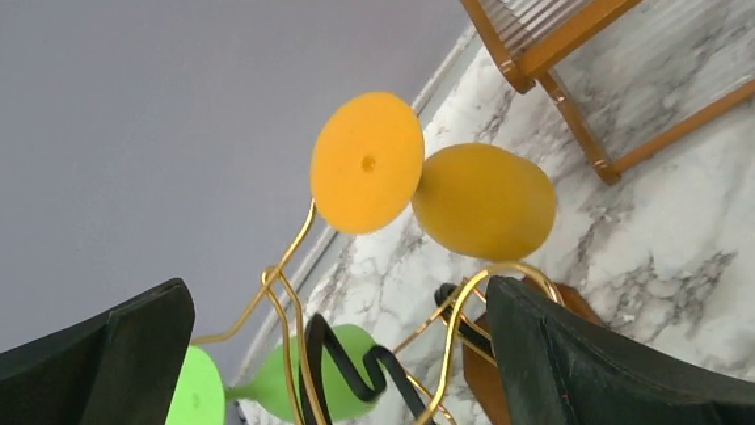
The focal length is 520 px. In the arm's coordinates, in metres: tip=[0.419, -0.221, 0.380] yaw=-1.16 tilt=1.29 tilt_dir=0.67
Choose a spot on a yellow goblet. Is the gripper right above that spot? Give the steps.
Yellow goblet: at (483, 201)
Going straight down, the gripper lands at: (648, 354)
Offset right in the image ≈ -0.035 m
Offset up in the image ≈ 0.084 m
Image right, in the arm's axes = (cos(yaw), sin(yaw)) = (cos(-1.16), sin(-1.16)) = (0.399, -0.917)
Image up, in the arm's axes = (-sin(yaw), cos(yaw)) = (0.917, 0.399)
Move = offset right · image right + offset up · image up = -0.035 · (0.399, -0.917) + 0.084 · (0.917, 0.399) = (0.063, 0.066) m
Goal = tip + move = (0.419, -0.221) + (0.063, 0.066) = (0.482, -0.155) m
Length of the move = √(0.063² + 0.066²) = 0.091 m
Lined up (within 0.02 m)? 0.091 ≥ 0.02, so no
